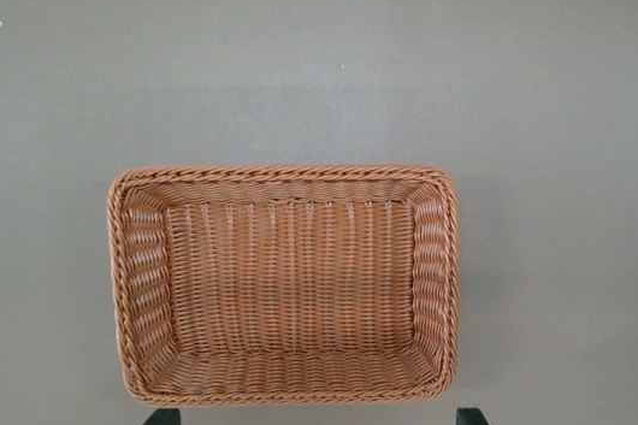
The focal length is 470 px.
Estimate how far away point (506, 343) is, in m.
0.554
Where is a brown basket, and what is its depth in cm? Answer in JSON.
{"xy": [271, 284], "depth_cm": 51.6}
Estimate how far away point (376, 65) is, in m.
0.497
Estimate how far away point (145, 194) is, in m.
0.456
